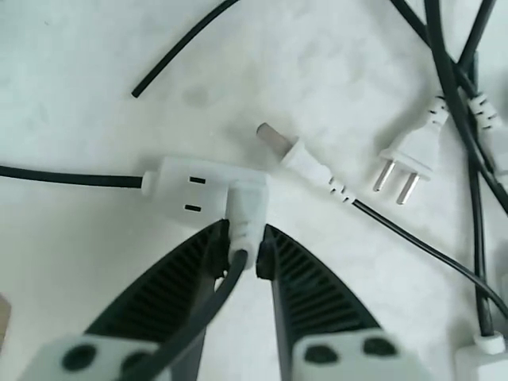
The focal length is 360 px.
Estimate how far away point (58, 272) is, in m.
0.170
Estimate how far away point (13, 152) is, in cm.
16.7
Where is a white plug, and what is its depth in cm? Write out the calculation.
Location: (413, 151)
Opposite edges: (399, 135), (433, 168)
Size in the image = √((433 - 399)² + (168 - 135)²) = 47 px
True size ≈ 2.1 cm
Distance = focal length × true size / size in the image = 360 × 2.1 / 47 = 16.1 cm
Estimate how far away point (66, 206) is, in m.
0.169
